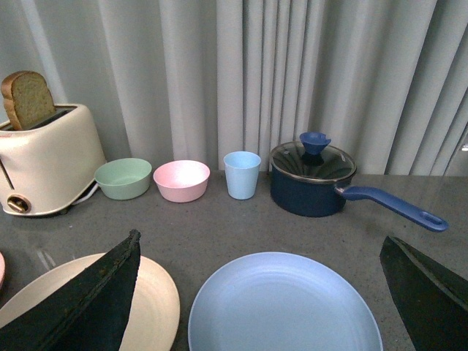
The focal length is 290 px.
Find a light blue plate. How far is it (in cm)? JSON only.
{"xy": [285, 308], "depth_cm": 38.5}
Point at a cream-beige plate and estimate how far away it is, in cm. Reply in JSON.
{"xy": [150, 308], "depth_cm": 37.6}
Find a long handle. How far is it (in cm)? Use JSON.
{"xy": [395, 208], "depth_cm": 44.3}
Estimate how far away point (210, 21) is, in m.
0.57
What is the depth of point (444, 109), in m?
0.61
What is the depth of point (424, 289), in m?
0.08
